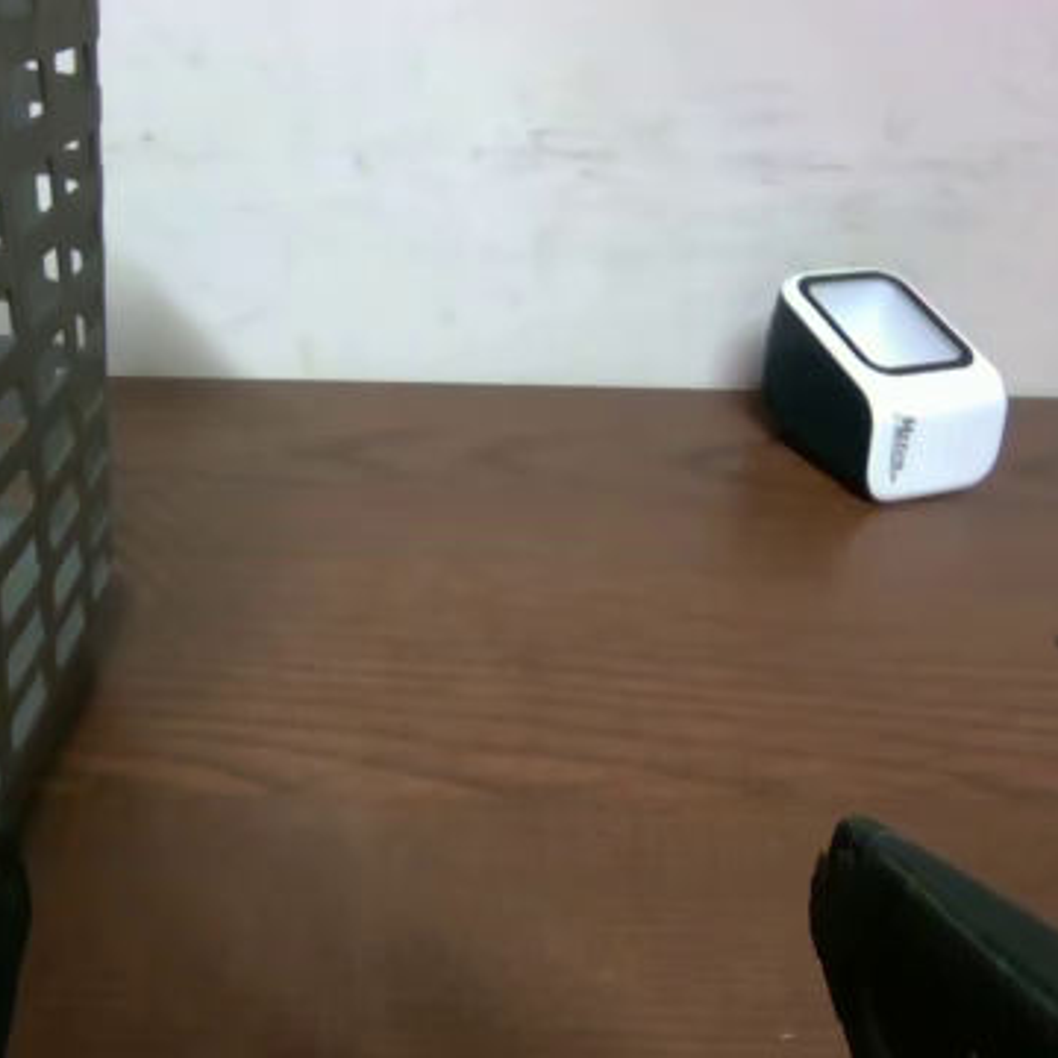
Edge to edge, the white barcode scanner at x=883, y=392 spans 14.0 cm.
